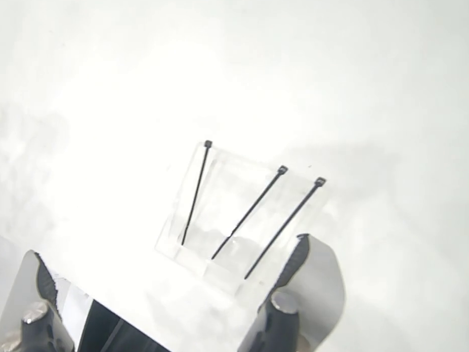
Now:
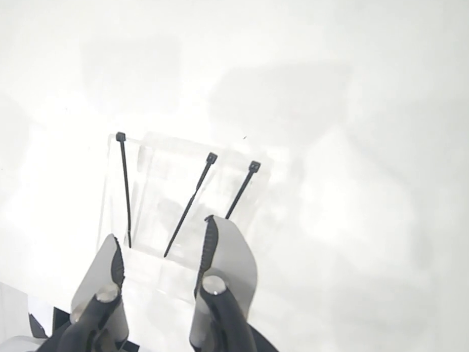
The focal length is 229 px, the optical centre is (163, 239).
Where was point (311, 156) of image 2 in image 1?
[372, 183]
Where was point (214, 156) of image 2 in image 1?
[285, 168]
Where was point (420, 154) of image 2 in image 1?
out of view
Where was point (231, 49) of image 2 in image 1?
[301, 97]
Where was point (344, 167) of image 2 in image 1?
[406, 195]
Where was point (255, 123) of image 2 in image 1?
[319, 154]
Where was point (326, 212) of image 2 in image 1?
[388, 236]
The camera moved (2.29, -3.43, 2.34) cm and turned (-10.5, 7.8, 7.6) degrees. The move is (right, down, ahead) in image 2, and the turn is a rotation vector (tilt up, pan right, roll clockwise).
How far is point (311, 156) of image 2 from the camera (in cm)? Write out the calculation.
Same point in image 1: (372, 183)
Lens distortion: small
With the camera's turn undone = (372, 183) rotated by (10.5, -7.8, -7.6) degrees = (322, 120)
Parallax in y = 120 - 156 = -36 px
Pixels from centre = 120 - 239 = -119 px
Depth = (focal length * move down - pixels from centre * move ahead) / parallax = (229 * (-3.43) - (-119) * 2.34) / (-36) = (-785.47 - (-278.46)) / (-36) = -507.01 / (-36) = 14.1 cm
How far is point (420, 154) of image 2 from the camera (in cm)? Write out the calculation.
Same point in image 1: out of view, so can't triangulate
Depth ≈ 12.7 cm
